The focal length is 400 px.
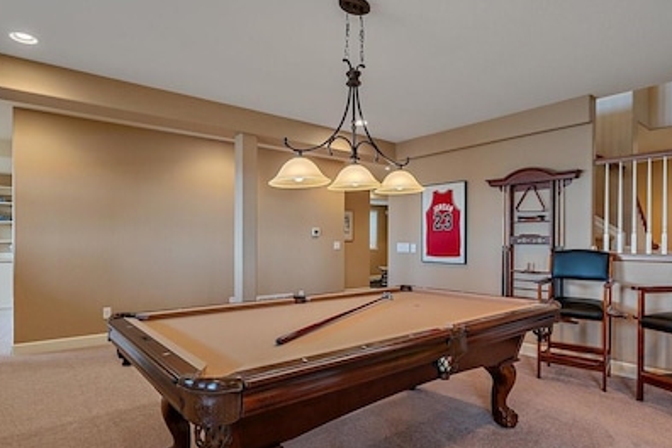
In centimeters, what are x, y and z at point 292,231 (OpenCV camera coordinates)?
(-62, 12, 567)

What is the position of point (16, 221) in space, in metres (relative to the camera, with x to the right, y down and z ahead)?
(-3.18, -0.02, 3.94)

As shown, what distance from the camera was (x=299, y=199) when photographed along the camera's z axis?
5716 millimetres

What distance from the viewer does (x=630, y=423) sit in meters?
2.58

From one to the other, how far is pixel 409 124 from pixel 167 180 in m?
2.93

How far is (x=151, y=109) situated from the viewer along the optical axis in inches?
142

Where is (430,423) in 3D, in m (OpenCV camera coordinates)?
(0.60, 1.28, 2.55)

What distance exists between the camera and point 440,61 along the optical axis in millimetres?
3134

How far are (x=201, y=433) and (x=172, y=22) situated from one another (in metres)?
2.42

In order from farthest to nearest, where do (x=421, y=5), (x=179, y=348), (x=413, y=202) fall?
(x=413, y=202)
(x=421, y=5)
(x=179, y=348)

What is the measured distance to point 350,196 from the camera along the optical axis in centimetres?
660

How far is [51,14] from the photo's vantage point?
2466 millimetres

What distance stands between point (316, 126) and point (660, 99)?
426cm

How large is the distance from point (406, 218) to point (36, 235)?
4.25 meters

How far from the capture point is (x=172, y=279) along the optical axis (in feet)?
15.8

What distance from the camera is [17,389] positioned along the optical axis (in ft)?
10.0

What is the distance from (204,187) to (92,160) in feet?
4.05

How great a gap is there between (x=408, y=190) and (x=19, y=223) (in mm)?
3832

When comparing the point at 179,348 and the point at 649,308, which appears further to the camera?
the point at 649,308

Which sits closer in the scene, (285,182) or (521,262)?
(285,182)

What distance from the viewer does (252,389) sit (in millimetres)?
1181

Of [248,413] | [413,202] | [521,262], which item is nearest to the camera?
[248,413]

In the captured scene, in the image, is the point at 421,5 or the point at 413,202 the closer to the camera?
the point at 421,5
